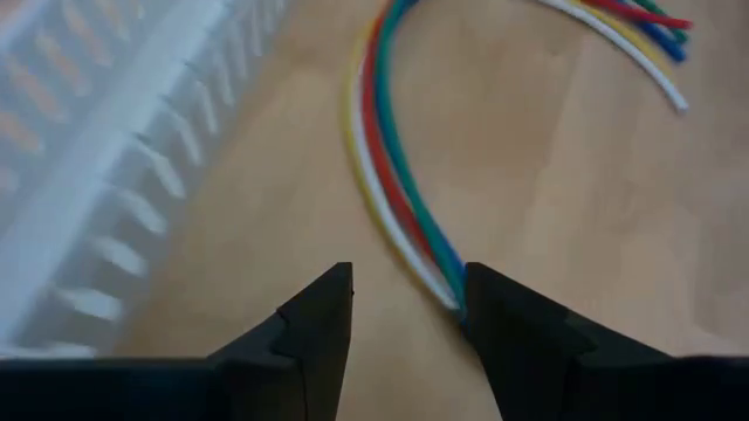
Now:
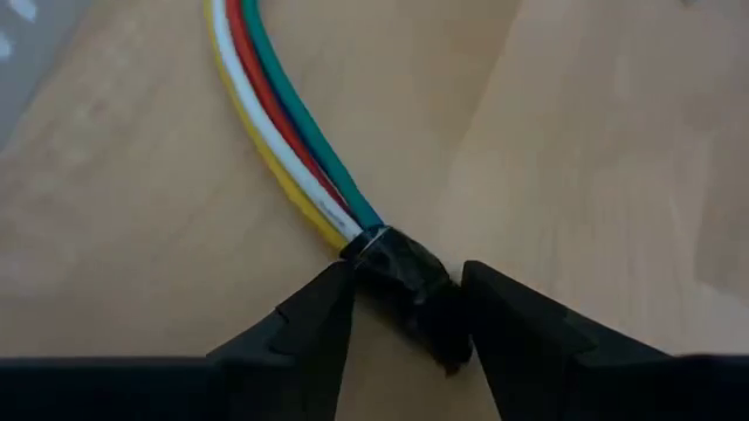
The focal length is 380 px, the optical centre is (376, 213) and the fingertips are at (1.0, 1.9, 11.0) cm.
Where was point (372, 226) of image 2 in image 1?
[459, 279]
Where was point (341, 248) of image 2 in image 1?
[450, 309]
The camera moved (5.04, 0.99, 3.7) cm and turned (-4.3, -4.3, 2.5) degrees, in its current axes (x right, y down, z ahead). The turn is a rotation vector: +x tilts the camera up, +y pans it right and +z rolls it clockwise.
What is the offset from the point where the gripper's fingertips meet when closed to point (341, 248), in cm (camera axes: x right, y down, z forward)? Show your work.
Match in image 1: (450, 309)
Lens distortion: small
With the camera's turn undone = (450, 309) rotated by (4.3, 4.3, -2.5) degrees = (482, 277)
Parallax in x = 482 - 341 = 141 px
Pixels from centre = 482 - 376 = 106 px
Depth = (focal length · move right - pixels from centre · move ahead) / parallax = (380 · 5.04 - 106 · 3.7) / 141 = (1915.2 - 392.2) / 141 = 1523 / 141 = 10.8 cm
Right of the camera = (x - centre x) · depth / focal length = (341 - 376) · 10.8 / 380 = -1.0 cm
Down from the camera = (y - centre y) · depth / focal length = (248 - 213) · 10.8 / 380 = 1.0 cm
Offset = (right, down, depth) - fingertips = (-1.0, 1.0, 10.8) - (1.0, 1.9, 11.0) = (-2.0, -0.9, -0.2) cm
Is that point where the fingertips would close? maybe
